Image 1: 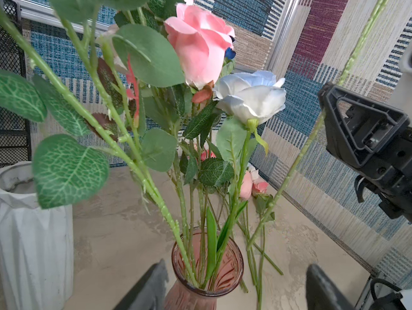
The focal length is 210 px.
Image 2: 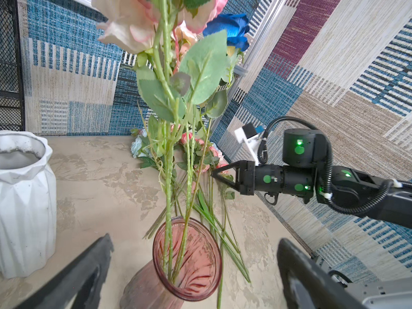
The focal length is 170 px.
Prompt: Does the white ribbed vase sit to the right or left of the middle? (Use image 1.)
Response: Left

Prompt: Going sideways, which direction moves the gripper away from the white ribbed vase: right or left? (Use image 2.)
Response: Right

